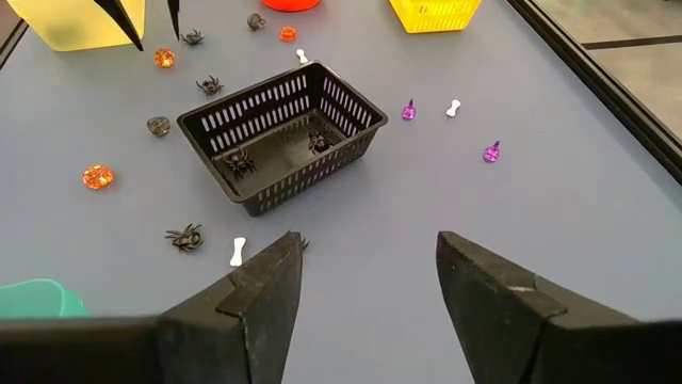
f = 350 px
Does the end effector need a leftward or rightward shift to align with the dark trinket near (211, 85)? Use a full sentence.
Relative to my fingers, the dark trinket near (211, 85) is on my left.
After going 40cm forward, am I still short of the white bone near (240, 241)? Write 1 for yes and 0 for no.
0
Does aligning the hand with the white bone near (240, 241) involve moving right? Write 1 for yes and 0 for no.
0
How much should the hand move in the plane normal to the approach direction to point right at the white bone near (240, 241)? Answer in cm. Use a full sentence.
The sideways and vertical offset from the gripper's axis to the white bone near (240, 241) is 9.2cm left and 8.5cm down.
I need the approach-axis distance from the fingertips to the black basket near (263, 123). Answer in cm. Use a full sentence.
The fingertips would draw level with the black basket near (263, 123) after a forward move of 25.9cm.
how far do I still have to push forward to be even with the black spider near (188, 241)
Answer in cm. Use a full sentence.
The axial distance from the jaws to the black spider near (188, 241) is 15.9cm.
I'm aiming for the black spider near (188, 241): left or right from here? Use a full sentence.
In the photo, the black spider near (188, 241) is found to the left of the gripper.
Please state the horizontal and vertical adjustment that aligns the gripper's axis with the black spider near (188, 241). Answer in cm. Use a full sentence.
The alignment correction needed for the black spider near (188, 241) in the end effector's frame is 13.5cm left and 8.5cm down.
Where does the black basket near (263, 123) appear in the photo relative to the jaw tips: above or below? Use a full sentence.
The black basket near (263, 123) appears above the jaw tips in the photo.
